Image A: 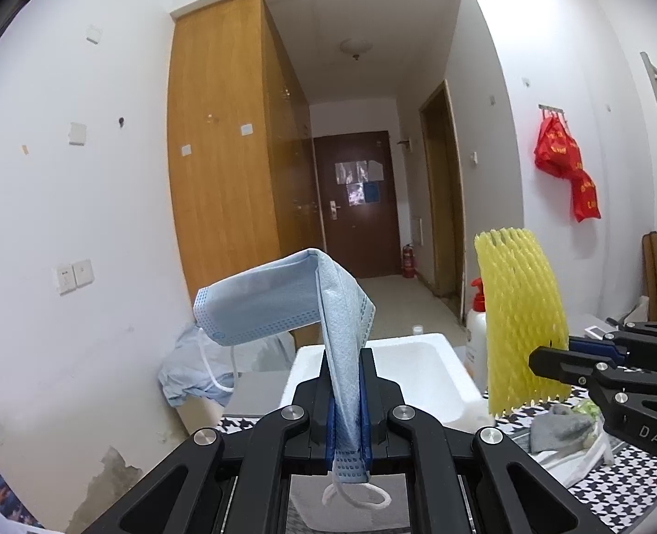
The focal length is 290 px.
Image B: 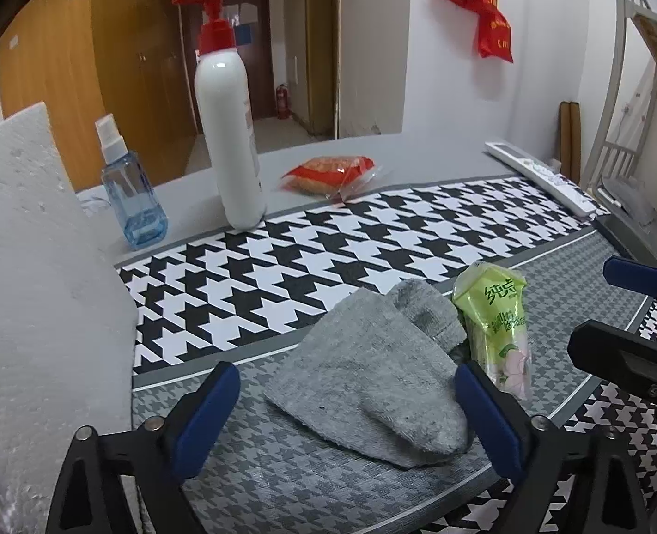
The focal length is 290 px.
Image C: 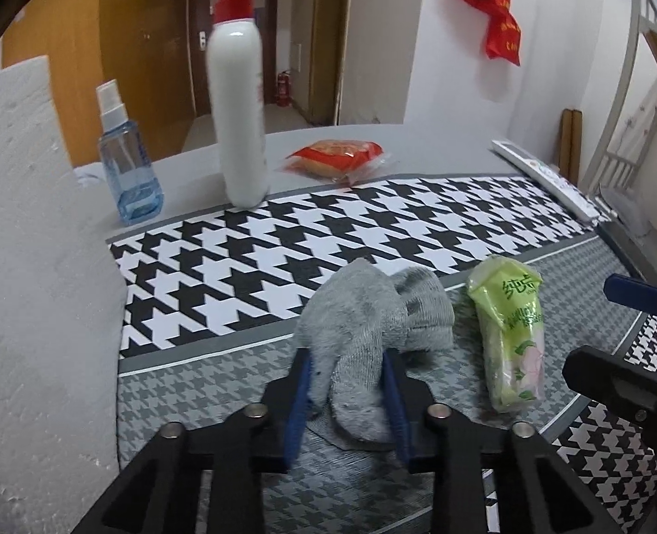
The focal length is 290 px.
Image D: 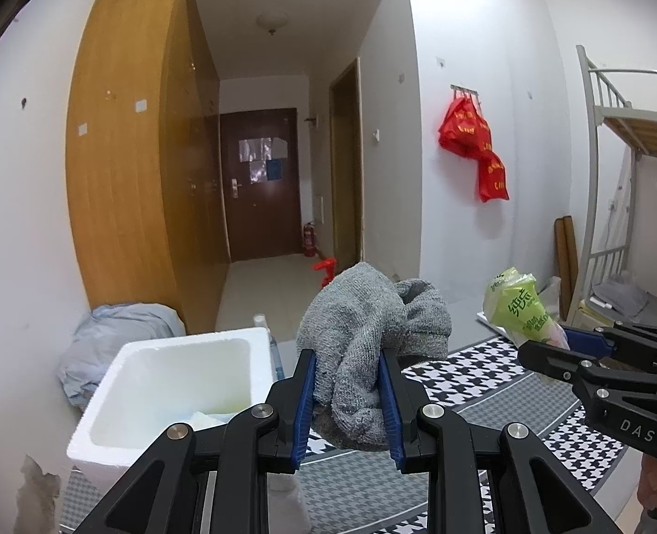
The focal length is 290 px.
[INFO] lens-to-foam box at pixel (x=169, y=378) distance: 27 centimetres
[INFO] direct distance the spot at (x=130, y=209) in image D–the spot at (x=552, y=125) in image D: 273 centimetres
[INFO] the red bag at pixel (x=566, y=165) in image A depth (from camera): 100 centimetres
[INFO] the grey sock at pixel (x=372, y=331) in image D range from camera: 11 centimetres
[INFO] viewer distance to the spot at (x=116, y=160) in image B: 17 centimetres
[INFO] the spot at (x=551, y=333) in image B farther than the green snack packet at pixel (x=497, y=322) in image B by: 3 centimetres
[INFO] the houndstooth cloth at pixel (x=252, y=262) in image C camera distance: 18 centimetres
